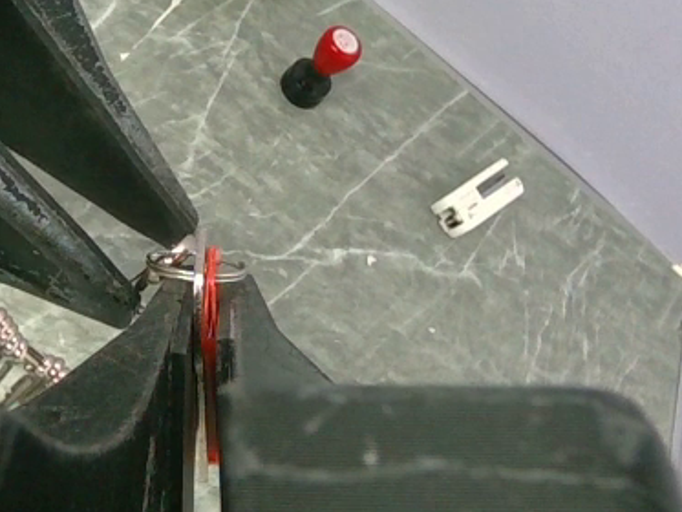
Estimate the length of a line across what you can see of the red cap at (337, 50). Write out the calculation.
Real size ≈ 4.2 cm
Edge pixels: (316, 71), (354, 34)
Size in pixels = sqrt((354 - 316)^2 + (71 - 34)^2) = 53 px
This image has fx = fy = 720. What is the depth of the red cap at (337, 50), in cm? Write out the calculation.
Depth = focal length * real size / size in pixels = 720 * 4.2 / 53 = 57.1 cm
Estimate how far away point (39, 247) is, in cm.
13.5
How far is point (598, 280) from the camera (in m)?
0.712
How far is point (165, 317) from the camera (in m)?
0.111
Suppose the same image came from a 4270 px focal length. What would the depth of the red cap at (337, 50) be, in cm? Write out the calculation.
Depth = focal length * real size / size in pixels = 4270 * 4.2 / 53 = 338.4 cm
